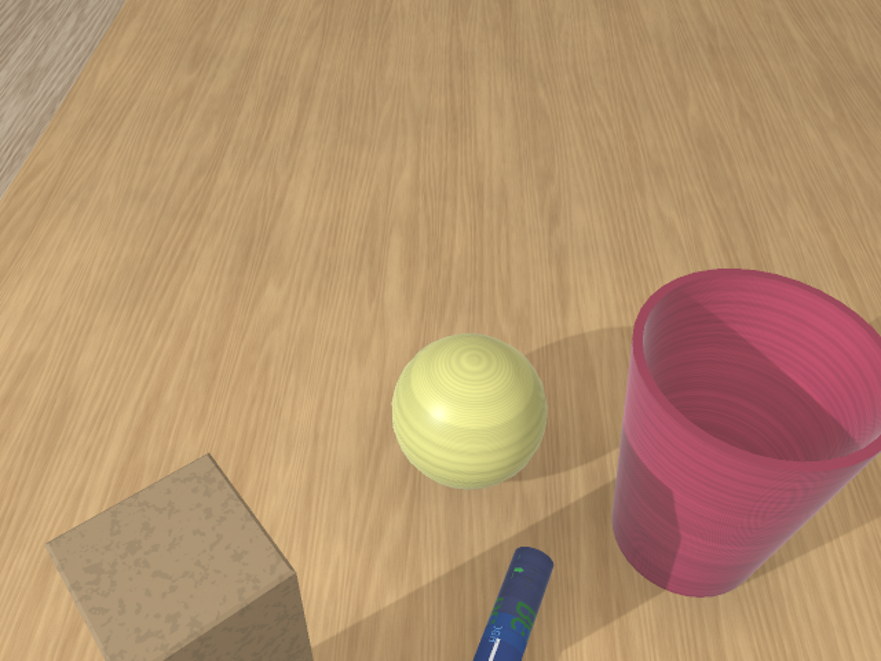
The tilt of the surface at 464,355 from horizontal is 8°.
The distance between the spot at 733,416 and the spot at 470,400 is 9.7cm.
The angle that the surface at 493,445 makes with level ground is 64°.
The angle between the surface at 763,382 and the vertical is 7°.
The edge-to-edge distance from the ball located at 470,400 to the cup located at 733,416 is 2.7cm.
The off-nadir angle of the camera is 43°.
